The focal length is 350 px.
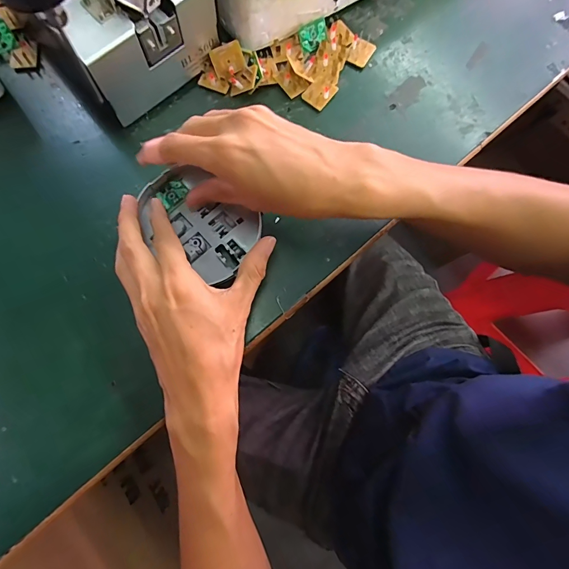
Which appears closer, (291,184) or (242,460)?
(291,184)

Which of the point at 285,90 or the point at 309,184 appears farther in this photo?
the point at 285,90

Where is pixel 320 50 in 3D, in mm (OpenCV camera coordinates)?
(35, -231, 341)

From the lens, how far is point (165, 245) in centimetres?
25.3

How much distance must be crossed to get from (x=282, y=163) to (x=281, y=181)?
0.44 inches

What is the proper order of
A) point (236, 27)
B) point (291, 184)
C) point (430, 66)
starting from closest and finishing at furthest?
point (291, 184)
point (236, 27)
point (430, 66)

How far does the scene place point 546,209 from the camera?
258 millimetres

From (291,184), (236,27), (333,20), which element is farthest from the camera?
(333,20)

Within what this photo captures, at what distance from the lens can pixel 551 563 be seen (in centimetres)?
20.1

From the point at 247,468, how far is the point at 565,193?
1.472 feet

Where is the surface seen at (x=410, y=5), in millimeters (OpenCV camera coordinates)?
(133, -294, 366)

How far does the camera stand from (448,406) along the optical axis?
364 millimetres

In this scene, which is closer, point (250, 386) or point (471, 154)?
point (471, 154)

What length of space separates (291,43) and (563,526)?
1.410 ft

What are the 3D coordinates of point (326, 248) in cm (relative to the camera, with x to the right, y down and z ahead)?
(3.9, -3.3, 32.5)

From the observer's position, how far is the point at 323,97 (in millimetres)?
335

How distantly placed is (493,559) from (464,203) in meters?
0.23

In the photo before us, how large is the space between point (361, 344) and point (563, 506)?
0.989ft

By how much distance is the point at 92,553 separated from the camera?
0.45 metres

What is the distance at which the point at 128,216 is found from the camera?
0.26 meters

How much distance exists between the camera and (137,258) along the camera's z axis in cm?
24.9

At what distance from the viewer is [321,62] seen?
33.7 centimetres

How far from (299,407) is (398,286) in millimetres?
234
